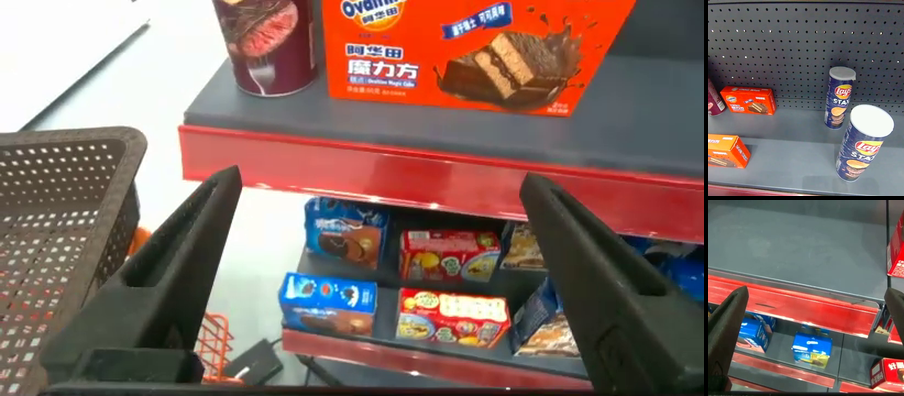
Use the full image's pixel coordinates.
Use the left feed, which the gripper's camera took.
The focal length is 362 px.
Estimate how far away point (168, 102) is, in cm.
166.8
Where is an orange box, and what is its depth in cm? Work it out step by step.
Position in the image: (472, 50)
Edges: (325, 57), (603, 57)
Apparent size = 603 - 325 = 278 px
True size ≈ 17.1 cm
Depth = focal length × true size / apparent size = 362 × 17.1 / 278 = 22.3 cm
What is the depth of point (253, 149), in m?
0.25
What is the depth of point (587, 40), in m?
0.21
